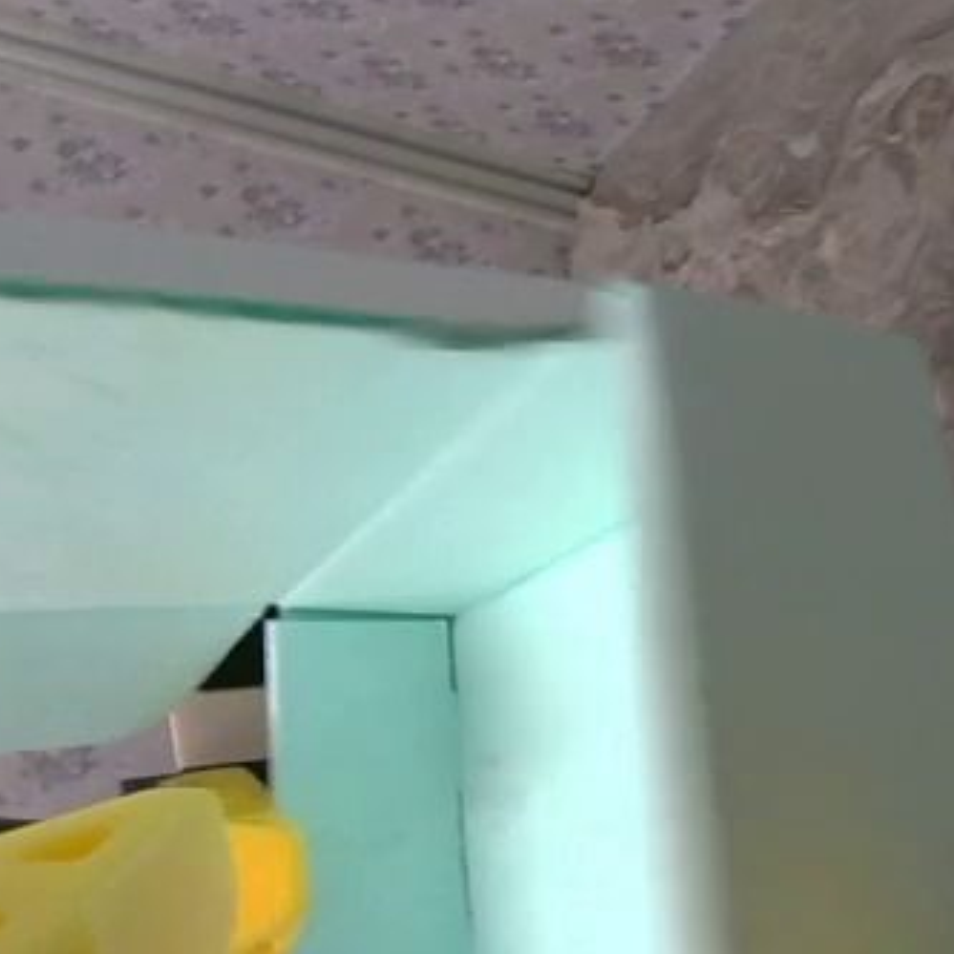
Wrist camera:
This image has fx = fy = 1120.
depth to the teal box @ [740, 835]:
9cm.
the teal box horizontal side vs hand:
Right.
